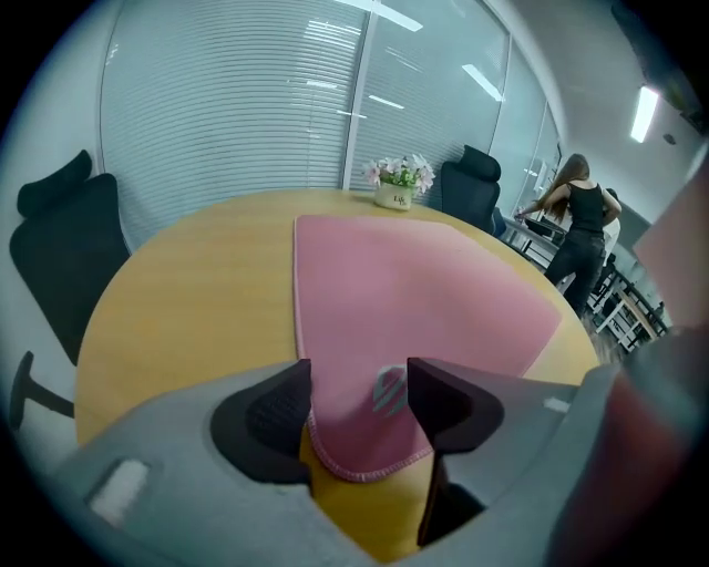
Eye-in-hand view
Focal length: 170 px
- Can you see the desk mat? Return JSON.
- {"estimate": true}
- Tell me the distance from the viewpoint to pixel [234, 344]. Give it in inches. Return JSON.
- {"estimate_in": 4.5}
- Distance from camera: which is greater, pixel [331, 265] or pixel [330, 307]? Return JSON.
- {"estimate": "pixel [331, 265]"}
